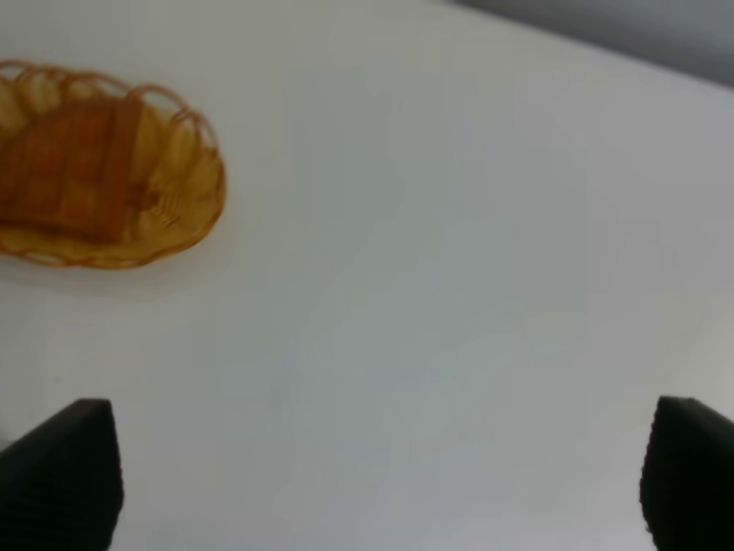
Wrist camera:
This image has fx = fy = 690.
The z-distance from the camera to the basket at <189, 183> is 39.4 cm.
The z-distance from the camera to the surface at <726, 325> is 46.4 cm.
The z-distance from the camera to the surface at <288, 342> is 41.5 cm.
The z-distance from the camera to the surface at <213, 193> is 39.9 cm.
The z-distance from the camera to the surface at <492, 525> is 41.2 cm.
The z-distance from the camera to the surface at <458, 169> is 45.6 cm.
